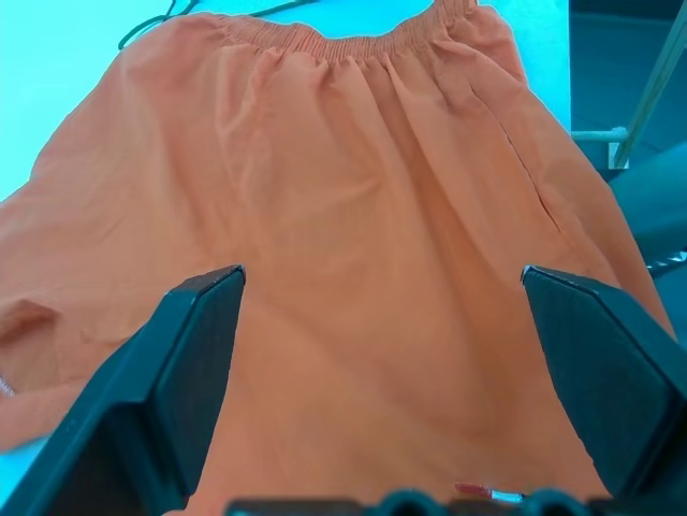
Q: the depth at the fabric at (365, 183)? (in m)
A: 0.276 m
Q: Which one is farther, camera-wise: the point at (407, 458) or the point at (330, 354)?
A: the point at (330, 354)
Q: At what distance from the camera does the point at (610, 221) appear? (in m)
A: 0.197 m
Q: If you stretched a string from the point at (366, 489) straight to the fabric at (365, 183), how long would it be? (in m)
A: 0.176 m
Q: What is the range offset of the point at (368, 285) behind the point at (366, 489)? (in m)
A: 0.045 m
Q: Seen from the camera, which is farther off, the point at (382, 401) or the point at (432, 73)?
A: the point at (432, 73)
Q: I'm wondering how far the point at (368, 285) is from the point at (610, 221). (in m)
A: 0.125 m
